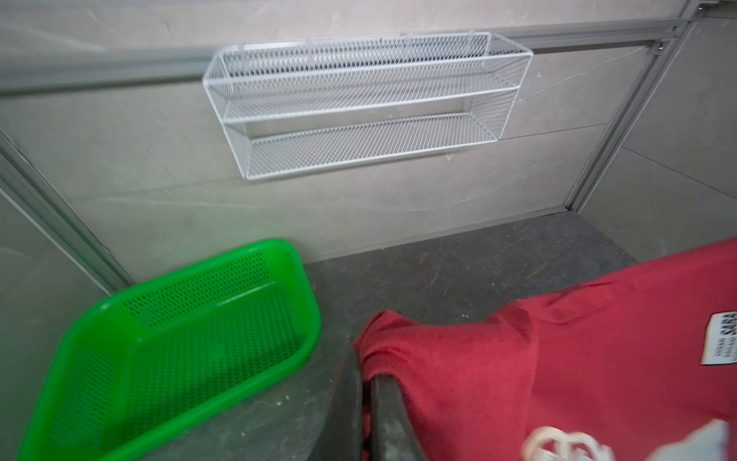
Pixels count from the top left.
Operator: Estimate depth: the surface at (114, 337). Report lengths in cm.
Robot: 45.9cm
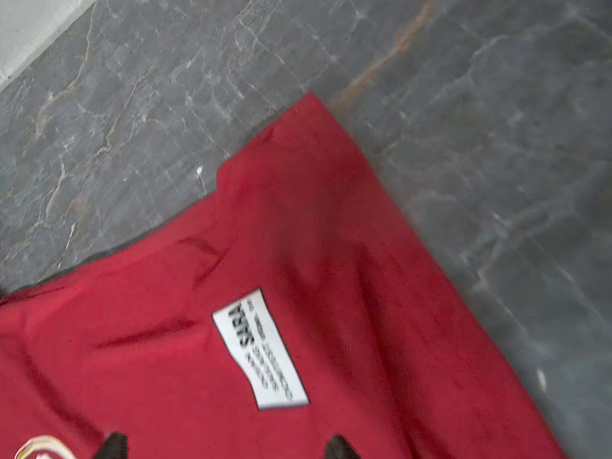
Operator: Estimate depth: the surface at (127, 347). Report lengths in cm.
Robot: 20.1cm
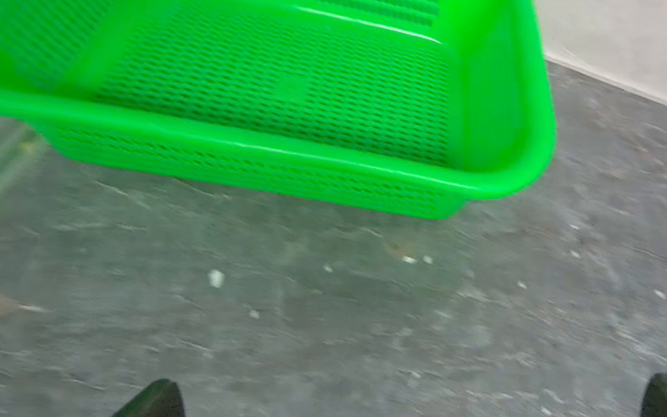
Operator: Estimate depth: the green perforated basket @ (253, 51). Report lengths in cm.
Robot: 41.8cm
